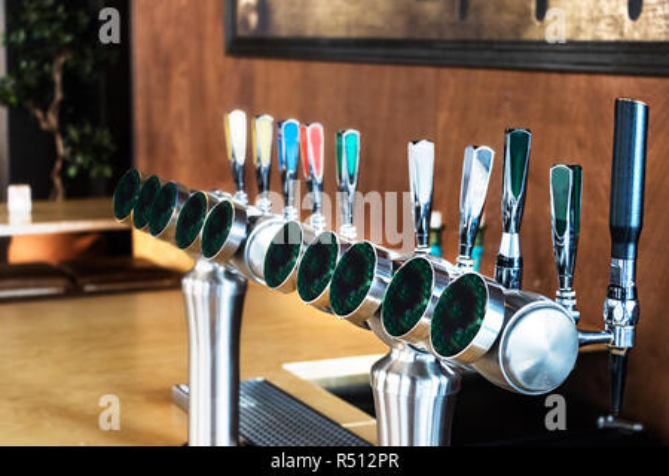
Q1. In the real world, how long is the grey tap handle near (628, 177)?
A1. 17 cm

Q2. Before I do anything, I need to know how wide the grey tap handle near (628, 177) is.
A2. 4 cm

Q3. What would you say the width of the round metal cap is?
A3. 10 cm

